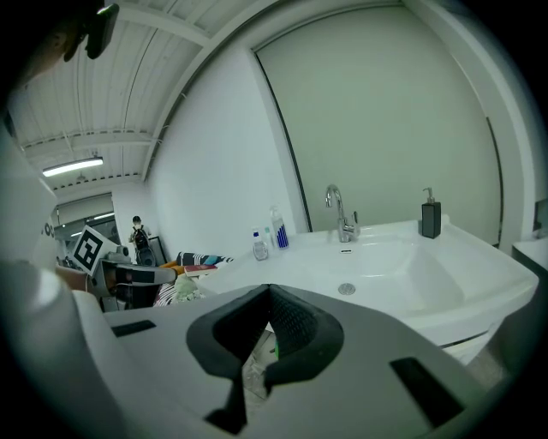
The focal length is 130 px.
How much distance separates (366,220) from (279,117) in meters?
0.91

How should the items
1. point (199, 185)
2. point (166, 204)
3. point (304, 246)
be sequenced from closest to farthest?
point (304, 246) → point (199, 185) → point (166, 204)

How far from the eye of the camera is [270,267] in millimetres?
524

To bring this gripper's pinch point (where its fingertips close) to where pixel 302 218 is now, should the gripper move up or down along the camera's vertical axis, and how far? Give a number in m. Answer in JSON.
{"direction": "up", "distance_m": 0.069}

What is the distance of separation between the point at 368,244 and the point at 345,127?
26.38 inches

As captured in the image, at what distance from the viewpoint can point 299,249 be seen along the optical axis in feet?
2.06

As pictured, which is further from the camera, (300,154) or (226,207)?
(226,207)

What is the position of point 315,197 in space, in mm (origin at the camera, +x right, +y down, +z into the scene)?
(286, -151, 814)

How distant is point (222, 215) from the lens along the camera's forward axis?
105.9 cm

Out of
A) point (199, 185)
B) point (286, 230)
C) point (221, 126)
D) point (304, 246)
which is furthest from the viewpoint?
point (199, 185)

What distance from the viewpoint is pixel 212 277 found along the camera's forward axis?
0.48m

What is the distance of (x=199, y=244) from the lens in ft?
4.73

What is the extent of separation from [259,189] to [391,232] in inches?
28.95

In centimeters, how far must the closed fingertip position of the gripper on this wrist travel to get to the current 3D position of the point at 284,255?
52.9

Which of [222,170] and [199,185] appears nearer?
[222,170]

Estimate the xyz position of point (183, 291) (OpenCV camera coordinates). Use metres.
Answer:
(-0.688, 0.557, 0.819)

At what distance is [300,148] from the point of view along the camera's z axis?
780 mm

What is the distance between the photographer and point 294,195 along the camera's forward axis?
0.78 m

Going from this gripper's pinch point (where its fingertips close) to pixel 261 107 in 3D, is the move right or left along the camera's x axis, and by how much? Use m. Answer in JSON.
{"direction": "left", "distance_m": 0.057}

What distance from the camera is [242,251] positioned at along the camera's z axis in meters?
1.02

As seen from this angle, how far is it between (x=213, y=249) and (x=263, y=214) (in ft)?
2.57

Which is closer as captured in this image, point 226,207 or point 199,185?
point 226,207

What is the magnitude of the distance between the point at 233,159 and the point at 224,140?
19.6 cm

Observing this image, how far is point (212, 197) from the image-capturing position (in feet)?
3.55

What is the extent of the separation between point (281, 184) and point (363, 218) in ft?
1.75

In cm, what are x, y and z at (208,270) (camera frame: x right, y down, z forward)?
(-54.9, 43.3, 101.7)

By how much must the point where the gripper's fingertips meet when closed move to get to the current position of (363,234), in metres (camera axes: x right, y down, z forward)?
(0.420, 0.009, 0.403)
